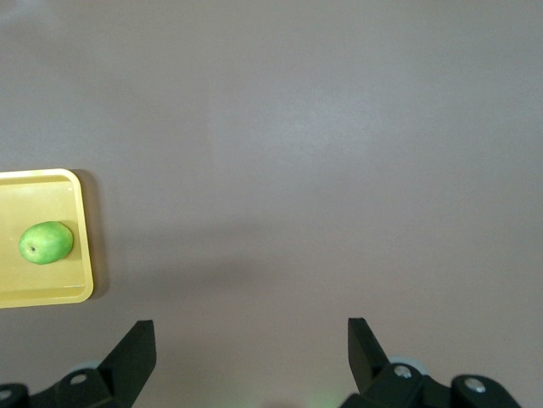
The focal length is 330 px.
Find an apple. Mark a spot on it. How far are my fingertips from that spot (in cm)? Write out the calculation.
Where the fingertips would meet: pixel (251, 325), depth: about 16.4 cm
Apple: pixel (46, 242), depth: about 59.2 cm
Forward = object depth - fingertip depth = 59.2 - 16.4 = 42.8 cm
Right of the fingertips: about -40.3 cm
Down from the fingertips: about 0.8 cm
Straight-line distance = sqrt(forward^2 + right^2 + down^2) = sqrt(42.8^2 + (-40.3)^2 + 0.8^2) = 58.8 cm
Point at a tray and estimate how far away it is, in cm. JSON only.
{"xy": [42, 290], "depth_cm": 66.8}
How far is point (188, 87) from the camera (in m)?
0.62
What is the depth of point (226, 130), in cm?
63.5
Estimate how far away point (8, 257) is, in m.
0.66
